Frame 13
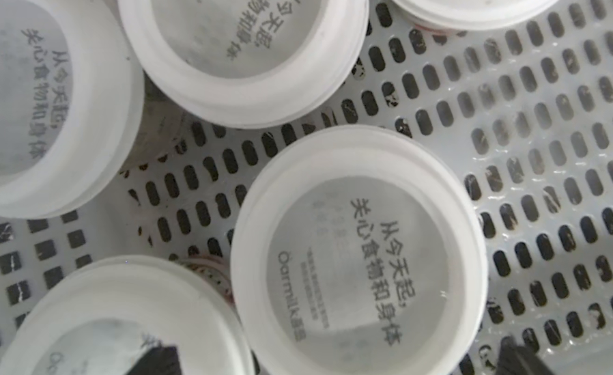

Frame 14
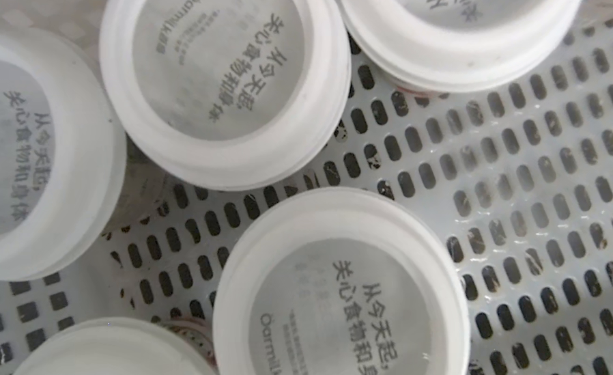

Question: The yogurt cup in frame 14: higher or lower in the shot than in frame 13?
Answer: lower

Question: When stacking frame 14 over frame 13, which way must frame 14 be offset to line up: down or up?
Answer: up

